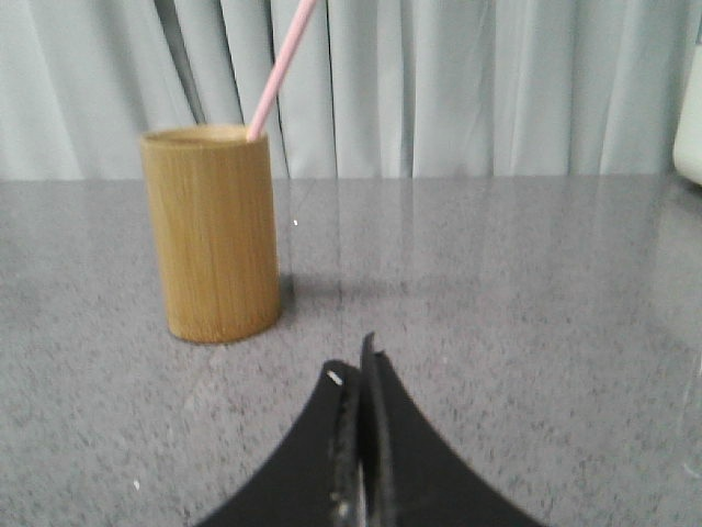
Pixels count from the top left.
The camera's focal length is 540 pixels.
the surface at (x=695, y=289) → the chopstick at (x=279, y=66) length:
0.345 m
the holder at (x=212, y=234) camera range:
0.333 m
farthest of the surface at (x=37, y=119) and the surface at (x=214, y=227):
the surface at (x=37, y=119)
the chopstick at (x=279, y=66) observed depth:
0.322 m
